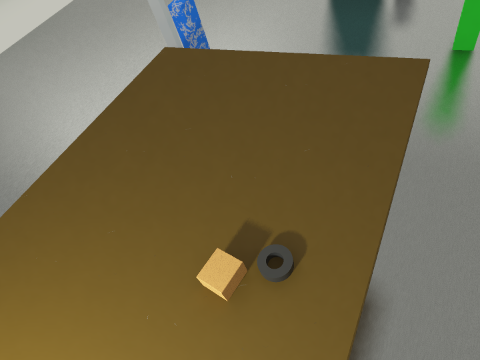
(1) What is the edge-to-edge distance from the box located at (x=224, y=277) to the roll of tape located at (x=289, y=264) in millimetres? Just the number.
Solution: 22
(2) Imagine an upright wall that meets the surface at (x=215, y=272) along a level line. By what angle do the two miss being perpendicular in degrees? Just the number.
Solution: 0
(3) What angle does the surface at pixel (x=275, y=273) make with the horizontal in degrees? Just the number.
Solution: 0
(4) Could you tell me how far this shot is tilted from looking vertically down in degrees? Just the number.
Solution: 41
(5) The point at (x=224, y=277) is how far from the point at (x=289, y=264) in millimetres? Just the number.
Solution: 115
